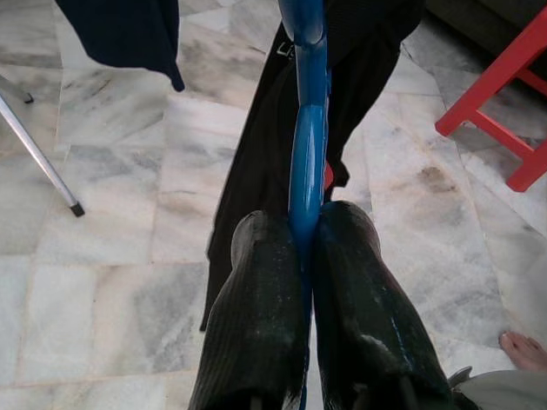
* **distant one of the point at [120, 115], the point at [37, 284]:** the point at [120, 115]
* **the point at [192, 190]–the point at [120, 115] distance:** 14.2 inches
* **estimated 3D distance, the point at [459, 358] to the point at [168, 153]:** 37.8 inches
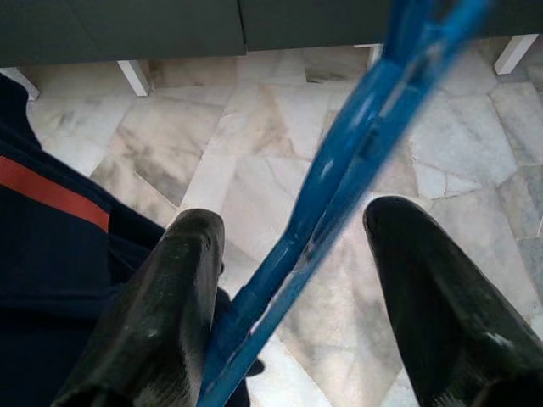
* **the point at [524, 142]–the point at [293, 366] distance:** 33.1 inches
* **estimated 3D distance, the point at [104, 154] to the point at [146, 114]:** 7.0 inches
